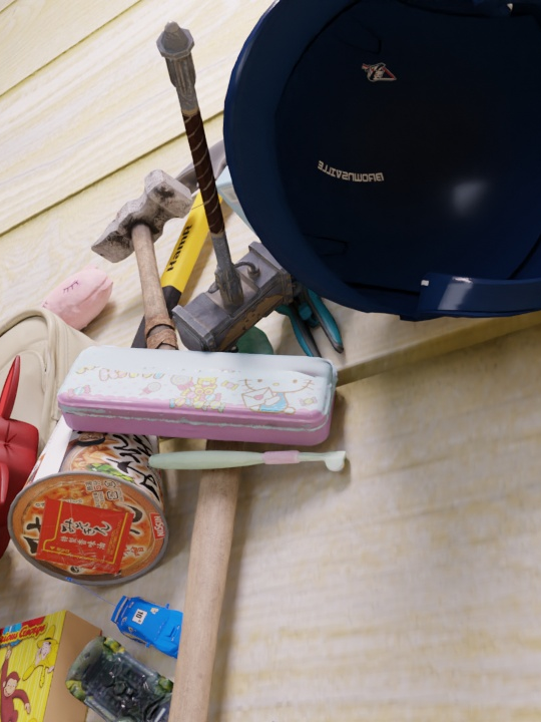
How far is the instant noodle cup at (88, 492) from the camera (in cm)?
75.3
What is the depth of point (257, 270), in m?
0.619
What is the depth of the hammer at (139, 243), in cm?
85.8
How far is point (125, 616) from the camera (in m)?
0.656
